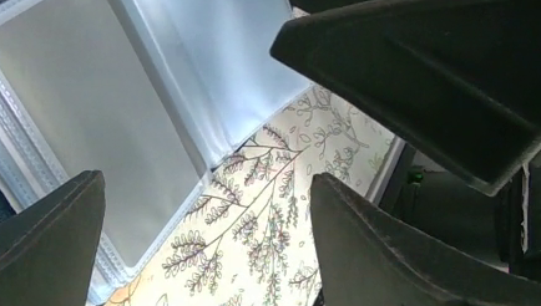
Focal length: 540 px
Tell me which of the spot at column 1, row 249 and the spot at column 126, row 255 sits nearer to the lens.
The spot at column 1, row 249, by the look of it.
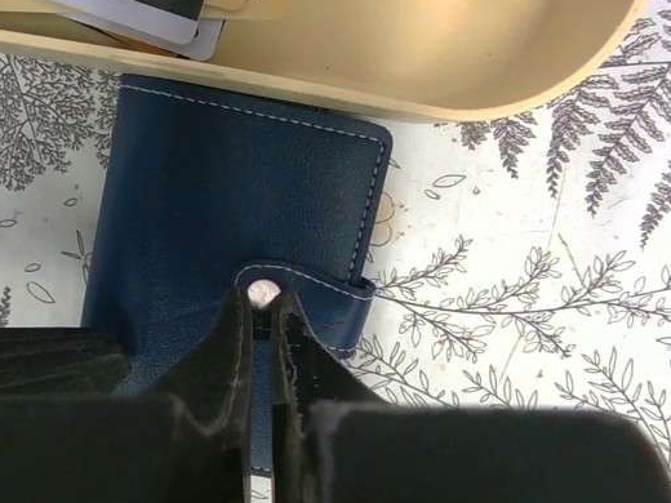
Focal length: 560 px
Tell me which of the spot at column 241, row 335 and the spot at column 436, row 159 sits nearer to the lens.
The spot at column 241, row 335, by the look of it.
